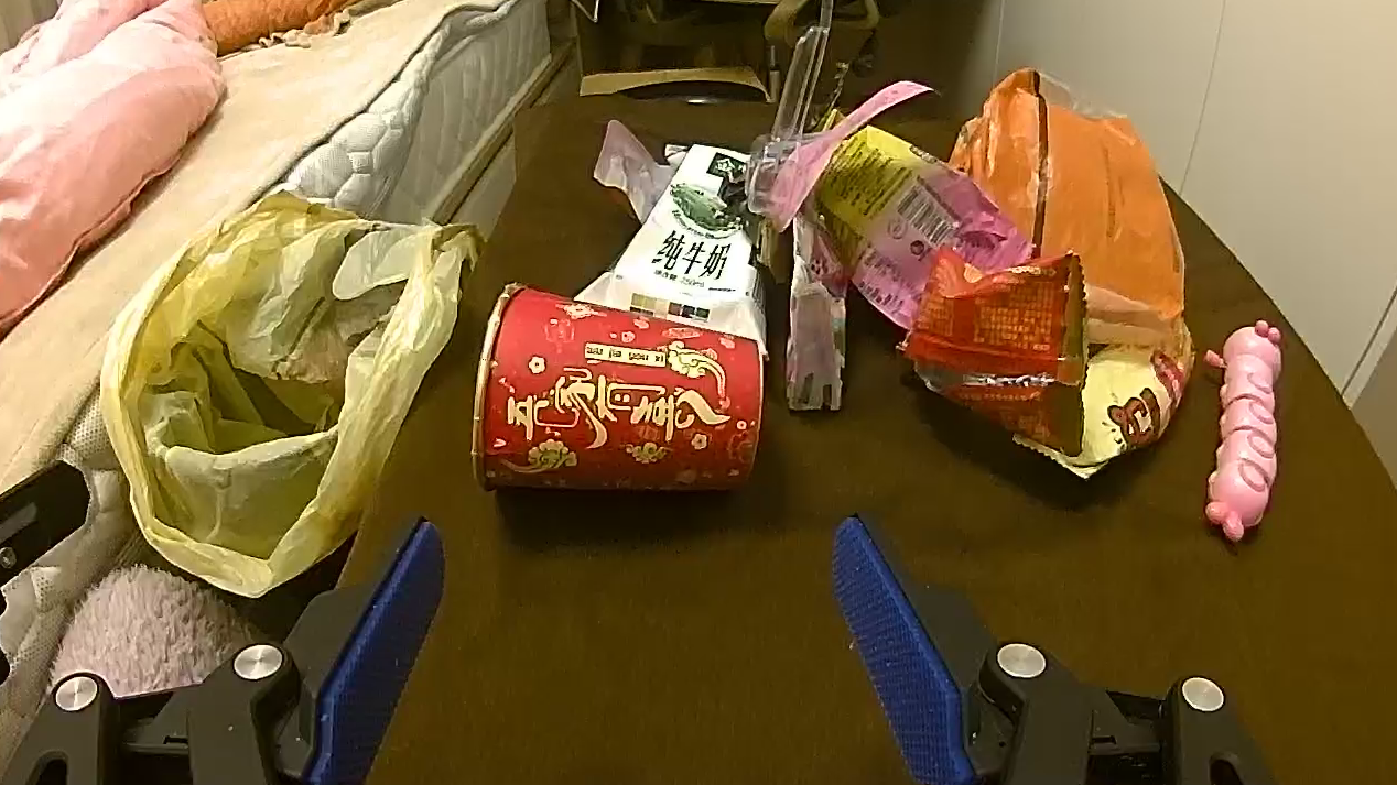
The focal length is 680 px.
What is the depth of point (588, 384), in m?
0.199
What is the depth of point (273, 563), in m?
0.252
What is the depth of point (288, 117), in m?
0.603
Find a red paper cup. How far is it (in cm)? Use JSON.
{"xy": [592, 394], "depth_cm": 19.8}
